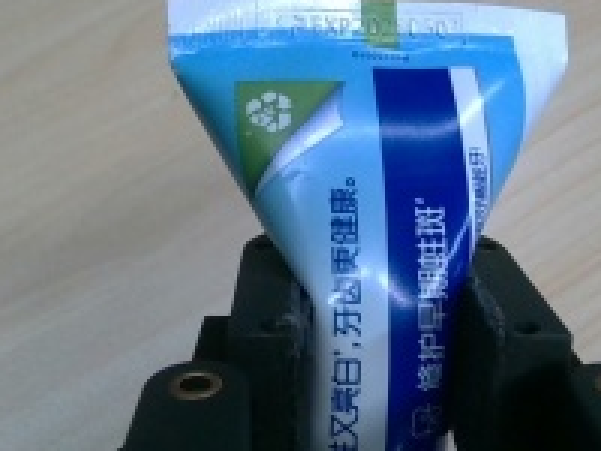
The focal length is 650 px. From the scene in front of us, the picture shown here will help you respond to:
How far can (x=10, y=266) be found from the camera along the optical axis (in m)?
0.211

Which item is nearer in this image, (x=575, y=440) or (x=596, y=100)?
(x=575, y=440)

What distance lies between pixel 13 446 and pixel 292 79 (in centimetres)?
15.5

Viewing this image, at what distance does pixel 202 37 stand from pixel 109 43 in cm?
19.0

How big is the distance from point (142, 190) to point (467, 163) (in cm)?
16.3

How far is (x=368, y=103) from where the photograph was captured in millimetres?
83

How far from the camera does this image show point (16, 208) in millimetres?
221

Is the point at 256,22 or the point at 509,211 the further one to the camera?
the point at 509,211

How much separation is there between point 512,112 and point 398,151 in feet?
0.055

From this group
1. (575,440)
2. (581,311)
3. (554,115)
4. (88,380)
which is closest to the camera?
(575,440)

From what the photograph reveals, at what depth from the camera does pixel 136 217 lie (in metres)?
0.223

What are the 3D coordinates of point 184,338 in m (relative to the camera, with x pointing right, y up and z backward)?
(-0.036, -0.035, -0.205)

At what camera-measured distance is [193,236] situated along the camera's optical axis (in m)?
0.221

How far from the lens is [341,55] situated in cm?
8.4

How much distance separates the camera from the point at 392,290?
0.084 m

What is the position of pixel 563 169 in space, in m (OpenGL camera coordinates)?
(0.100, 0.021, -0.246)

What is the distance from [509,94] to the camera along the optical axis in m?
0.086

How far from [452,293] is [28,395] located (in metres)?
0.153

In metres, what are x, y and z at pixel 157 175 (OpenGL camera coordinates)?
(-0.050, 0.017, -0.231)

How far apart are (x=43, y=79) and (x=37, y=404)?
4.77 inches

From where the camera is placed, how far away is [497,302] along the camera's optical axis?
79mm

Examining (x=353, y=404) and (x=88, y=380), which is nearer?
(x=353, y=404)

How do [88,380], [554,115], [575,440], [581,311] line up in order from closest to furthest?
[575,440] → [88,380] → [581,311] → [554,115]
